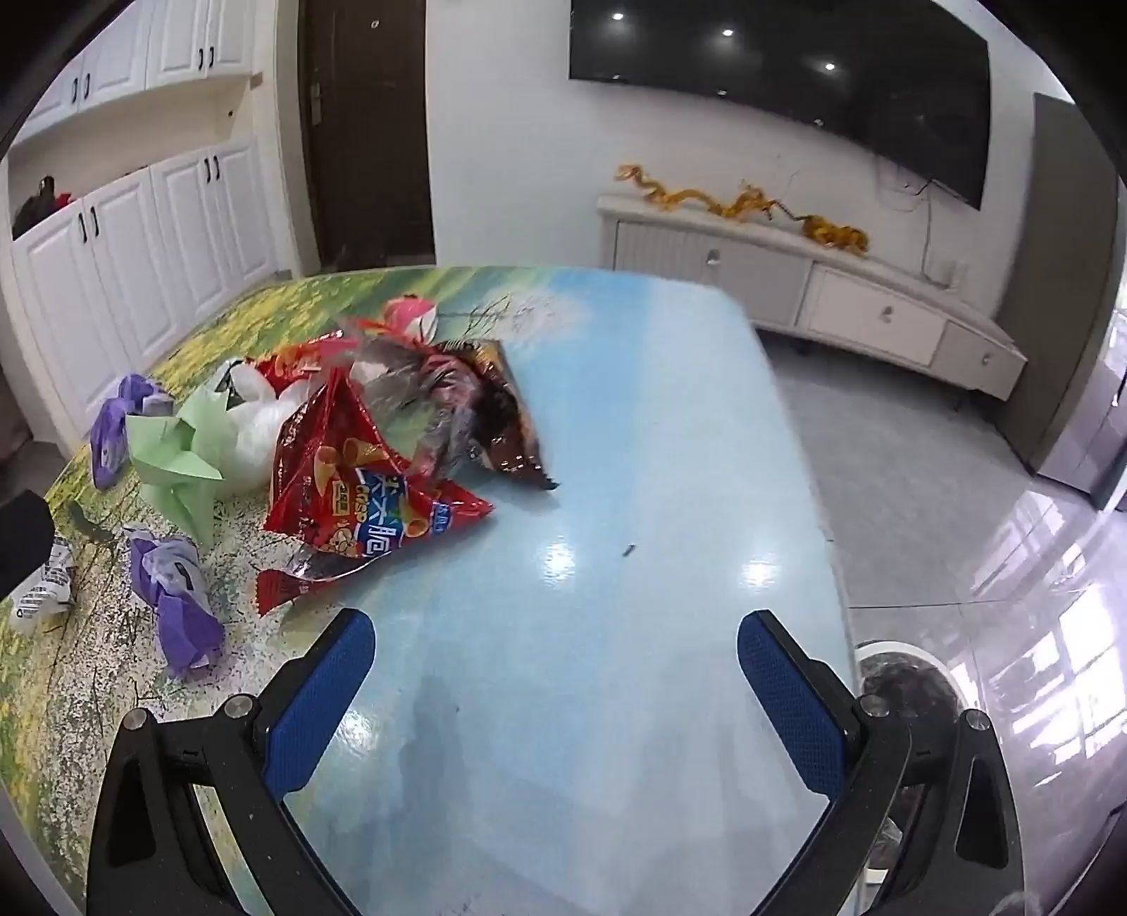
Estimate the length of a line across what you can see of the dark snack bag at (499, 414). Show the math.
True size ≈ 2.2 cm
Edges: (473, 425), (524, 405)
Apparent size = √((524 − 473)² + (425 − 405)²) = 55 px
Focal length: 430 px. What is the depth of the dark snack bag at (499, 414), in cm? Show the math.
Distance = focal length × true size / apparent size = 430 × 2.2 / 55 = 17.2 cm
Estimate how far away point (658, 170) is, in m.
1.069
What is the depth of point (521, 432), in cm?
17.3
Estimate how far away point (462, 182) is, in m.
1.194
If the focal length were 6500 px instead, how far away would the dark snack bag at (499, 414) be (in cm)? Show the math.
Distance = focal length × true size / apparent size = 6500 × 2.2 / 55 = 260.0 cm
